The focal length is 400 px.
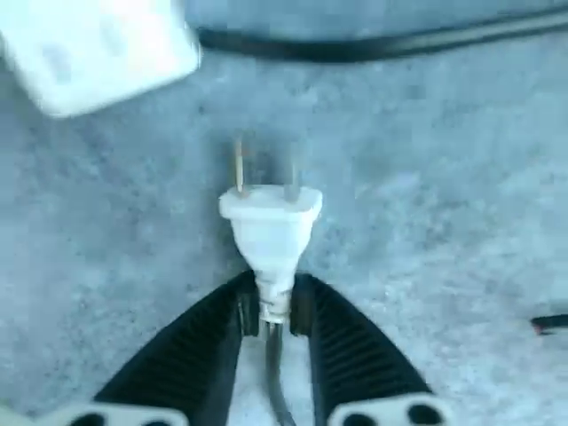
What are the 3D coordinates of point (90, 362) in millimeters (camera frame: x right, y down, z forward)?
(-68, 50, 134)

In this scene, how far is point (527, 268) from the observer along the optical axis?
0.359 feet

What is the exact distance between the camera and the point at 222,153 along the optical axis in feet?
0.327

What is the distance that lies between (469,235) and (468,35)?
0.049m

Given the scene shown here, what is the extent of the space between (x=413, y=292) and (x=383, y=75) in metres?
0.061

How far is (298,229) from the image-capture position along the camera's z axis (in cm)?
9.8

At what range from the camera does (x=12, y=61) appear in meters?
0.072

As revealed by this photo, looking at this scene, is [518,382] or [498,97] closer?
[498,97]

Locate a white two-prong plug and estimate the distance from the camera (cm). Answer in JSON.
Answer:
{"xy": [271, 226], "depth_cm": 9.8}

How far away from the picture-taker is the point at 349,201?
0.338 feet

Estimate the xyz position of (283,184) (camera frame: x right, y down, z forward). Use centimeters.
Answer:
(-0.3, -0.7, 10.2)

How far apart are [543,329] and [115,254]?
12.7cm

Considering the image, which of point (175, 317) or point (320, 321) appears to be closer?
point (320, 321)

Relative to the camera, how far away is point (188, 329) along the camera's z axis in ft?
0.324

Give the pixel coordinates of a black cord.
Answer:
(382, 40)

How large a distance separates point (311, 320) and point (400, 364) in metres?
0.026

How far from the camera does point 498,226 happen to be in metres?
0.104

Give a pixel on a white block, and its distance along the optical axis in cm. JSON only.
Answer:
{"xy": [98, 53], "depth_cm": 7.1}

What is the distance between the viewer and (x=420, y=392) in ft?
0.265

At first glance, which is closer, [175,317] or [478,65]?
[478,65]
